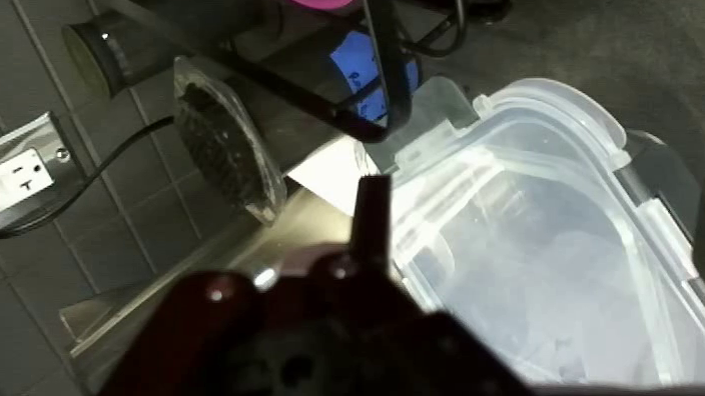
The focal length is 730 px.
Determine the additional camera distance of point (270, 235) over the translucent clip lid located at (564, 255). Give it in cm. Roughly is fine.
approximately 21 centimetres
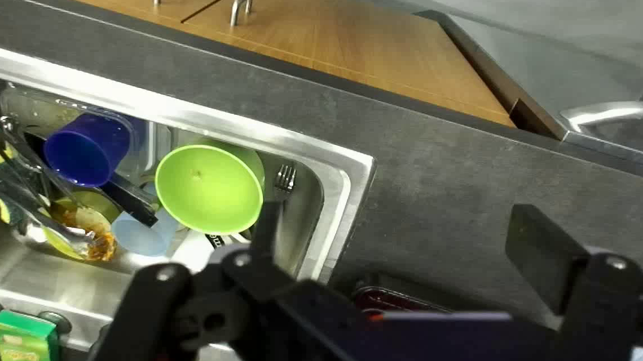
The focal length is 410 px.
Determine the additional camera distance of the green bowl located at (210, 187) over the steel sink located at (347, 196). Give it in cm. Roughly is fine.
approximately 12 centimetres
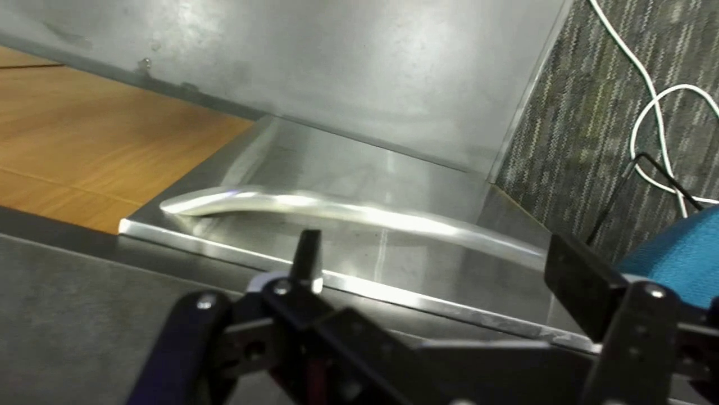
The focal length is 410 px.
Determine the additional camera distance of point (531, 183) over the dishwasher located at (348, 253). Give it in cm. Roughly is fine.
approximately 86 centimetres
